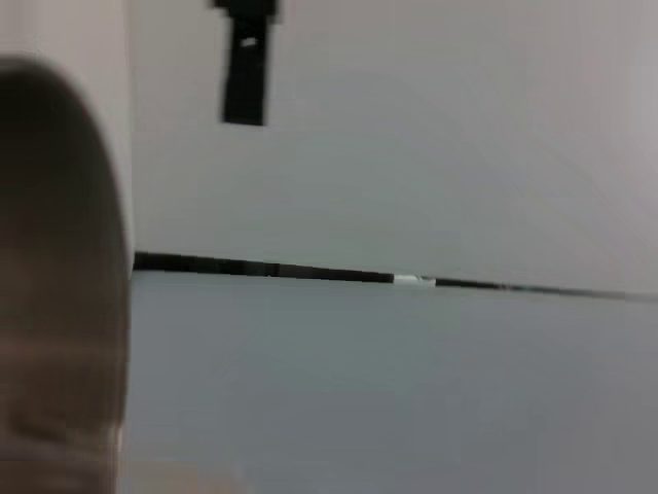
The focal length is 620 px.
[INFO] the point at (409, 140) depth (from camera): 74 centimeters.
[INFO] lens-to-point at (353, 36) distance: 68 centimeters.
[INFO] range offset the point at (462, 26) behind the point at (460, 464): 10 centimeters.
